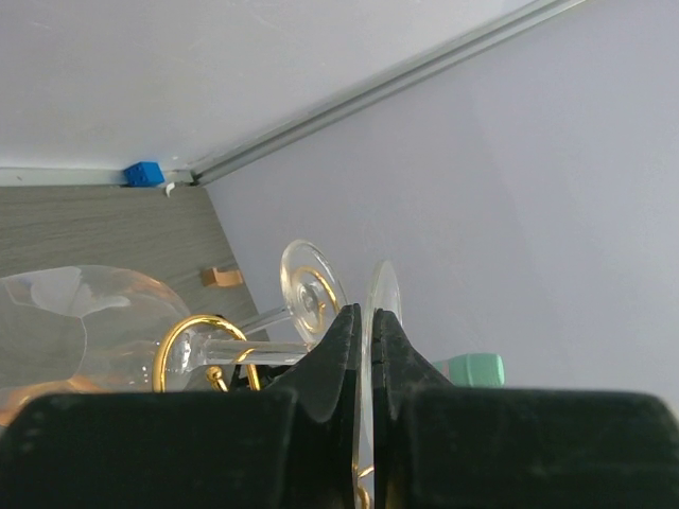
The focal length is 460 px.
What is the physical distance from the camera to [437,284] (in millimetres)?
816

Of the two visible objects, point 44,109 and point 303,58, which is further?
point 303,58

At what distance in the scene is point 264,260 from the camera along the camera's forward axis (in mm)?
892

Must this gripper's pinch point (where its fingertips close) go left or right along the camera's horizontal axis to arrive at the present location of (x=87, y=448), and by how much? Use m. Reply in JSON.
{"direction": "left", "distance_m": 0.025}

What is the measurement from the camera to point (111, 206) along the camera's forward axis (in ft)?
2.082

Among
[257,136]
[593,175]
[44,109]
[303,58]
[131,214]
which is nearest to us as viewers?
[44,109]

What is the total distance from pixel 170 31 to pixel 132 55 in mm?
43

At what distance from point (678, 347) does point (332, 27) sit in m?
0.745

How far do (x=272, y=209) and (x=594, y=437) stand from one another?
2.819 feet

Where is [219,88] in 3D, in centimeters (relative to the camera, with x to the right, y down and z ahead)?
(-14.1, -19.6, 55.0)

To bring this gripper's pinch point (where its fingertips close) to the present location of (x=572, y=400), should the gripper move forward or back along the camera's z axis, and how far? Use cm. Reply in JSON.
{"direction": "back", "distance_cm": 11.6}

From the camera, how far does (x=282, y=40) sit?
48.8cm

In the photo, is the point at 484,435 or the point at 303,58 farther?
the point at 303,58

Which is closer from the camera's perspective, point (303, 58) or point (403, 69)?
point (303, 58)

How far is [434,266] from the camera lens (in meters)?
0.812

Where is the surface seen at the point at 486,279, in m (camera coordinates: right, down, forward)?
(0.260, 0.044, 0.792)

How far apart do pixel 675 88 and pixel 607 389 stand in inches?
20.08

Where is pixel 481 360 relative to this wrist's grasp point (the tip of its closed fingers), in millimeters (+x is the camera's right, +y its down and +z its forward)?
(163, 108, 391)

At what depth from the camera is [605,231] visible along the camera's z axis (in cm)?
73.1

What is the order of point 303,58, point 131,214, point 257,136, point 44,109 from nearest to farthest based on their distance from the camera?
point 44,109 < point 303,58 < point 131,214 < point 257,136

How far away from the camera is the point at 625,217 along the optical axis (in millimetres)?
720

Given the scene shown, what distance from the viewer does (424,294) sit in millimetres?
824

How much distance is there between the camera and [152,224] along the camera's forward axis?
0.695 meters

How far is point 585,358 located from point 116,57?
0.803 metres

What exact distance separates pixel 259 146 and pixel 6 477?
842 millimetres

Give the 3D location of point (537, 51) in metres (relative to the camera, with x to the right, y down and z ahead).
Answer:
(0.319, -0.328, 0.714)

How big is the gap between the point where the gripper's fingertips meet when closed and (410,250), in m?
0.681
